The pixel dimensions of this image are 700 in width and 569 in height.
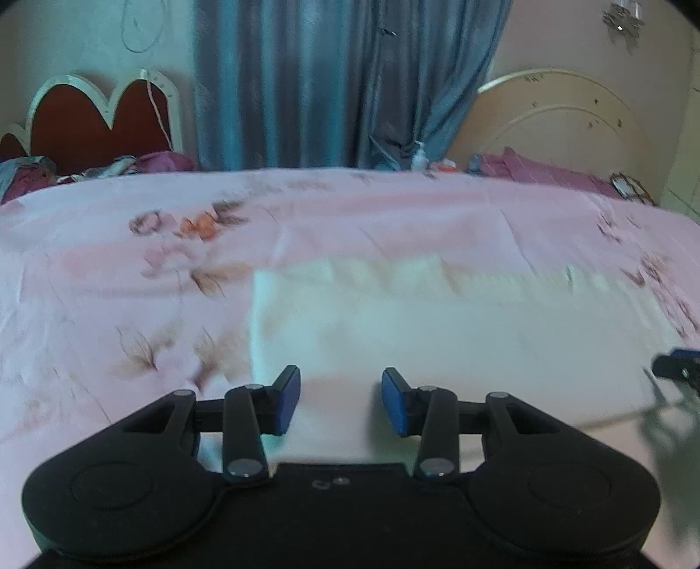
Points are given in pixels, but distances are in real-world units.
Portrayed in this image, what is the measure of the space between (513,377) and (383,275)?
124mm

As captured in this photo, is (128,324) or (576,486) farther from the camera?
(128,324)

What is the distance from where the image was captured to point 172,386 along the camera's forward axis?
17.5 cm

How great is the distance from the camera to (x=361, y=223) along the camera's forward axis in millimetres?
306

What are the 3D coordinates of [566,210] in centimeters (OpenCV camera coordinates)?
(33.7, -13.0, 39.3)

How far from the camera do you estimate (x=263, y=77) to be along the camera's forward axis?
44.11 inches

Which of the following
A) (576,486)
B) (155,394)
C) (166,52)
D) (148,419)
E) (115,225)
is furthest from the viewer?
(166,52)

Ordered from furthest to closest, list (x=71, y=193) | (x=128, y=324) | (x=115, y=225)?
(x=71, y=193) → (x=115, y=225) → (x=128, y=324)

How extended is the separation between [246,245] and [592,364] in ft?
0.964

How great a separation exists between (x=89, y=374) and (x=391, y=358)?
0.662ft

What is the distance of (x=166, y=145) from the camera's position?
125.4cm

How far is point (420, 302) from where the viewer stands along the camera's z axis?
231mm

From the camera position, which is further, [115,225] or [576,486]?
[115,225]

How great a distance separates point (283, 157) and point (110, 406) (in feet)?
4.661

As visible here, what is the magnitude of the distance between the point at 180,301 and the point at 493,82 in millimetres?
1659

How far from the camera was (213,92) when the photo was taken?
3.705 feet

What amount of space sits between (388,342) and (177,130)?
1530mm

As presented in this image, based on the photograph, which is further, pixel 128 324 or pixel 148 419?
pixel 128 324

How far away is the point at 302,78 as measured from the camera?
1159 mm

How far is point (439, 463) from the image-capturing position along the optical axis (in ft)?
0.204

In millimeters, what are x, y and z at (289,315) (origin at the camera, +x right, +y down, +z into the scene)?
(-34, 12, 211)

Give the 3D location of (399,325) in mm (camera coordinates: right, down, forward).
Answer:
(37, 18, 211)

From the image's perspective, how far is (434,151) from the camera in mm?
1362
